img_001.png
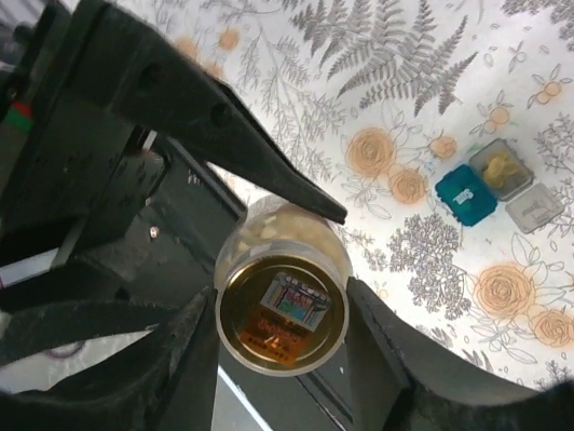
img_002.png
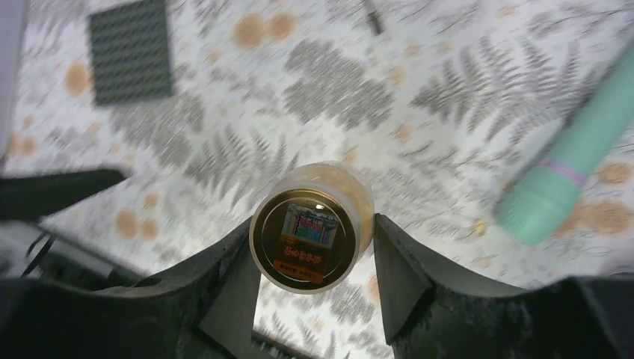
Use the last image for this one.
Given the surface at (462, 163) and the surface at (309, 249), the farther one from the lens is the surface at (462, 163).
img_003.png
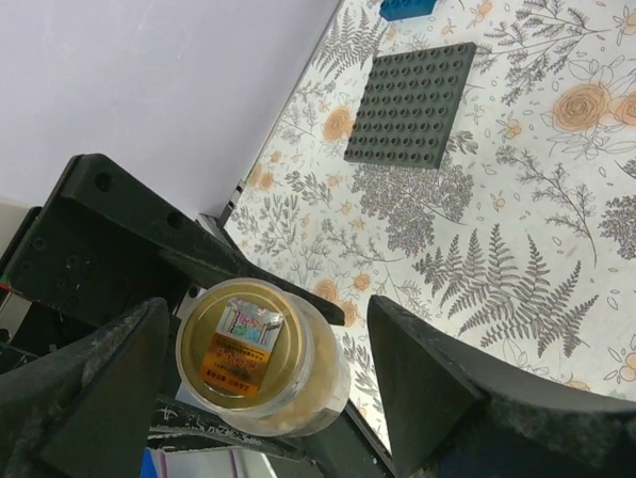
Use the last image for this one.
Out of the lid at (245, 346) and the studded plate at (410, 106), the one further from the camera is the studded plate.
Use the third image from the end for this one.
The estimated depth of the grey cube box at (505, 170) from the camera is 316 mm.
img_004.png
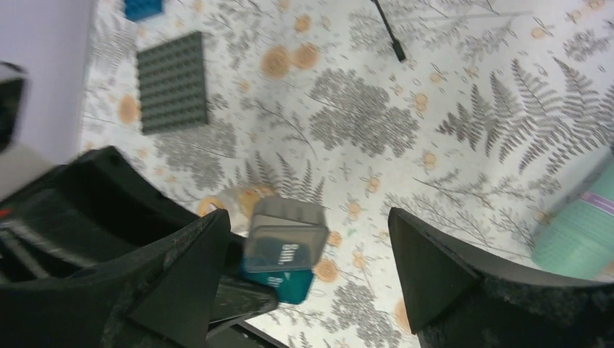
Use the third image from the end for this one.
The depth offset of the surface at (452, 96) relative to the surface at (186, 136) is -94 mm.
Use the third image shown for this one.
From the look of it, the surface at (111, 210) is 172 mm from the camera.
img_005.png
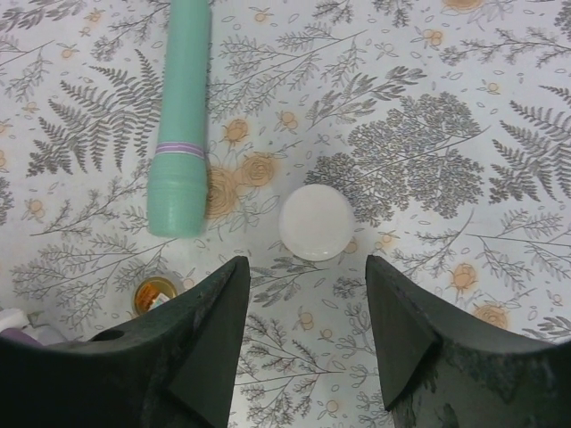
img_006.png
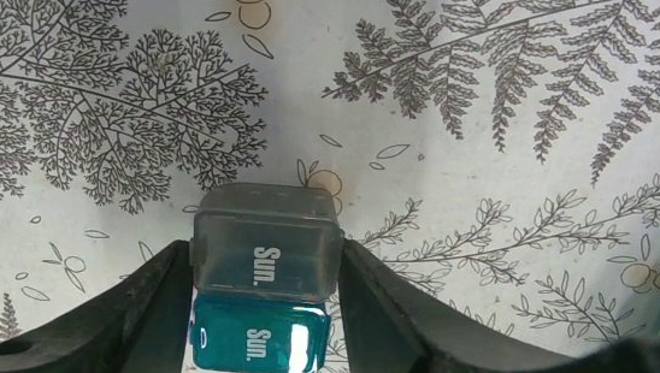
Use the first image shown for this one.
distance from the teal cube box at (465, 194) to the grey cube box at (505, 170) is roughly 30 mm
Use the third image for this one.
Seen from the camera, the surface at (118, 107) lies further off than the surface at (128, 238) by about 460 mm.
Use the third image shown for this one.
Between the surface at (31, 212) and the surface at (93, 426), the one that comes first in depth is the surface at (93, 426).
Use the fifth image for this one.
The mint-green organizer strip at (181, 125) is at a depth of 299 mm.
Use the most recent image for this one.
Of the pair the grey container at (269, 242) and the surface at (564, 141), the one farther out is the surface at (564, 141).
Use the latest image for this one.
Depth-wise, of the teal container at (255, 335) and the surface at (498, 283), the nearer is the teal container at (255, 335).
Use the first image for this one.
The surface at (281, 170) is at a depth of 166 mm.
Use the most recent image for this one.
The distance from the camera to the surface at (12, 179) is 148 mm.
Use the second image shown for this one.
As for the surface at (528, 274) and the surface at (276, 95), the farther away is the surface at (276, 95).
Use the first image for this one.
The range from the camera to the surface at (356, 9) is 383 mm.
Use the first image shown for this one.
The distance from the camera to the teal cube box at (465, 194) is 330 mm.
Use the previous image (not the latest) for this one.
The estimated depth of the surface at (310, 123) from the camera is 326 mm.
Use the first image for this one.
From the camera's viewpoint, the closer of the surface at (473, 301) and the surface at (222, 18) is the surface at (473, 301).
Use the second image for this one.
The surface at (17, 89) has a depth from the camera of 494 mm.
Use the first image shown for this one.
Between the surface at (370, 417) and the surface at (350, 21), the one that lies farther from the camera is the surface at (350, 21).
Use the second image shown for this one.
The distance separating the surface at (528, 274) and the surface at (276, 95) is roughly 314 mm.
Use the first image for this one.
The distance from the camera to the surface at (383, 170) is 379 mm.
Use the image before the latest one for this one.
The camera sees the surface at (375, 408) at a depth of 289 mm.
